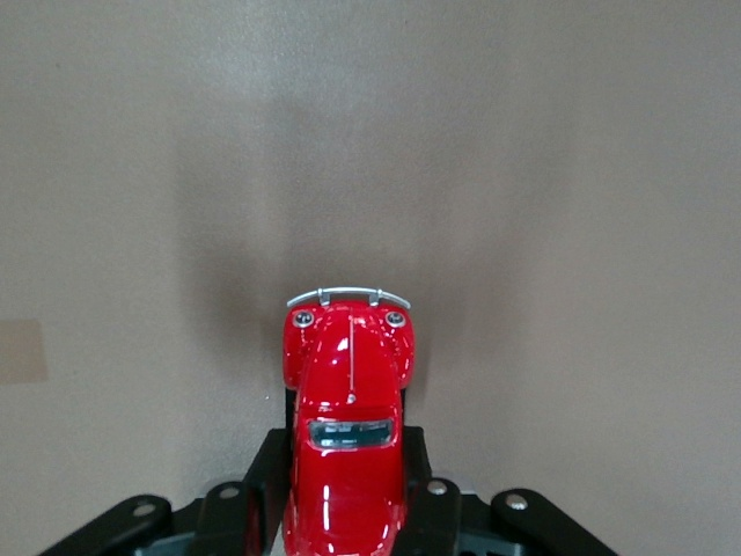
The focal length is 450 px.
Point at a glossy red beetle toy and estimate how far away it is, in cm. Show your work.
Position in the image: (349, 348)
Edges: (293, 421), (402, 421)
Apparent span = 402 - 293 = 109 px
Actual span: about 3.3 cm
Distance from the camera = focal length * actual span / apparent span = 450 * 3.3 / 109 = 13.6 cm
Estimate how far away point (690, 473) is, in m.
0.19
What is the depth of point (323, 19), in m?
0.15
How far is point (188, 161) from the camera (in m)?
0.15
